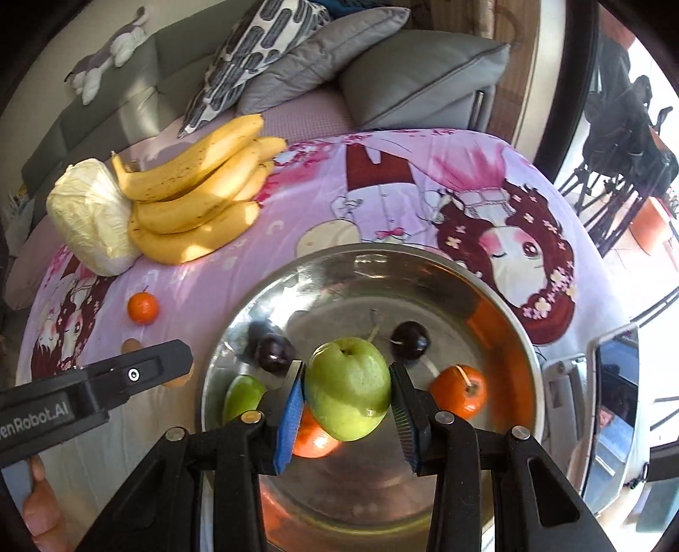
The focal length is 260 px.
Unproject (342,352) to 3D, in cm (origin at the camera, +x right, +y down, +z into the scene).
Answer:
(-0.1, 2.2, 10.8)

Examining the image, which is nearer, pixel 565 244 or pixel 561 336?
pixel 561 336

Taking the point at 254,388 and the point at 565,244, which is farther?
the point at 565,244

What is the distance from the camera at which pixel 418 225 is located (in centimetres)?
23.8

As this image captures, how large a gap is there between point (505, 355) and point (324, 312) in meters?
0.143

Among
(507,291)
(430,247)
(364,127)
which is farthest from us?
(364,127)

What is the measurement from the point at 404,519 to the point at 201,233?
31.8 centimetres

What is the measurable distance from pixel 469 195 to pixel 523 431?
10.32 inches

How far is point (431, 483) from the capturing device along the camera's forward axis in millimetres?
139

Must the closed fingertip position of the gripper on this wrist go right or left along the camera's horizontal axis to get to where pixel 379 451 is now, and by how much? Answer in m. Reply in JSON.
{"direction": "right", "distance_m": 0.023}

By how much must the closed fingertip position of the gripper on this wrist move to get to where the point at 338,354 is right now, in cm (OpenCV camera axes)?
(-0.3, -1.4, -2.4)

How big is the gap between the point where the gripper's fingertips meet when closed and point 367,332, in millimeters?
72

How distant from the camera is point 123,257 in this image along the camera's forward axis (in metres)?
0.241

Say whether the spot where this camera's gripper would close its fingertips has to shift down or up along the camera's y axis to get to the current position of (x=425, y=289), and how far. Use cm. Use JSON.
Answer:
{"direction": "up", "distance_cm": 4.4}

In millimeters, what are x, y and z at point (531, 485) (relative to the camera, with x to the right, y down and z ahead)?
(50, 50, 43)

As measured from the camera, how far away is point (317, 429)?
0.454 feet

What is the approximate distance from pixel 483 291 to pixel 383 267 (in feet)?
0.256

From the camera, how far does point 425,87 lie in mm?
291

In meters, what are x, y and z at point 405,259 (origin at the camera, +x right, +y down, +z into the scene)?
(0.045, -0.030, 0.190)

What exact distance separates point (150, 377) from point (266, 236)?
0.192m

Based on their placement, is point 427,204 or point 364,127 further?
point 364,127

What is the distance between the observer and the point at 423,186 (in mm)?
269

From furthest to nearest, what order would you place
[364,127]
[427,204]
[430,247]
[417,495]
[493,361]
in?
1. [364,127]
2. [427,204]
3. [430,247]
4. [493,361]
5. [417,495]

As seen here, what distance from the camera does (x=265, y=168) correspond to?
0.286m

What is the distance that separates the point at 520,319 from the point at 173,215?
342 mm

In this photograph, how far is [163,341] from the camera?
211mm

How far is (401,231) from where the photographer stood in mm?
234
